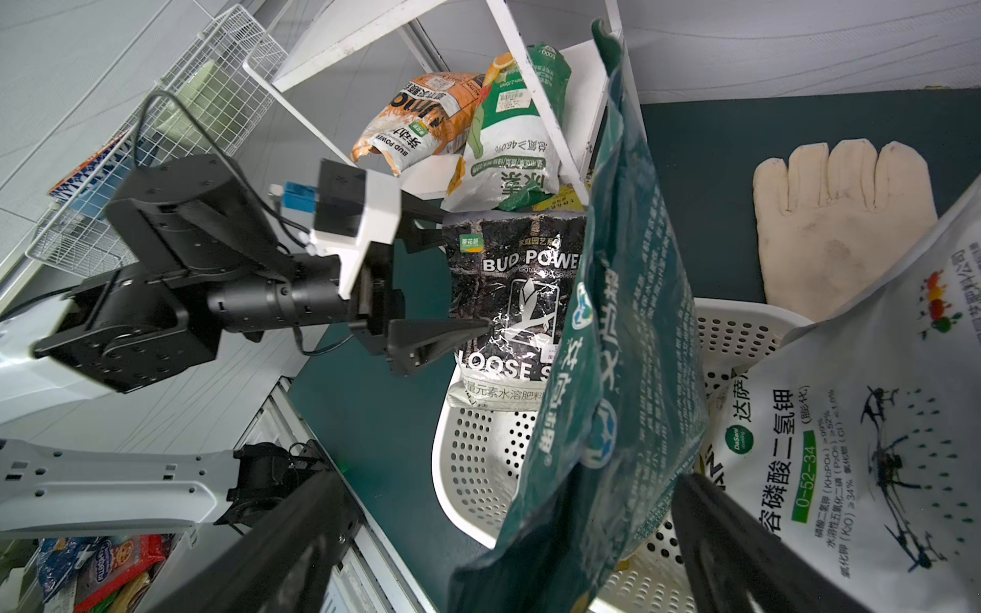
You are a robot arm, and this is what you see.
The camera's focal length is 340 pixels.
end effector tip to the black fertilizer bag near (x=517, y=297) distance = 19.8 centimetres
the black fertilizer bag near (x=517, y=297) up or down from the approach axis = Down
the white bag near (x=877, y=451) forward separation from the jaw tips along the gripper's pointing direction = 5.6 centimetres
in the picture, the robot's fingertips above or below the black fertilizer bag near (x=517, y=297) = Below
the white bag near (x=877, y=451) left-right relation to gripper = Right
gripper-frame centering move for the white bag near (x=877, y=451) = 18.0 centimetres to the right and 4.7 centimetres down
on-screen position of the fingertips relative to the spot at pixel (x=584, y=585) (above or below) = Above
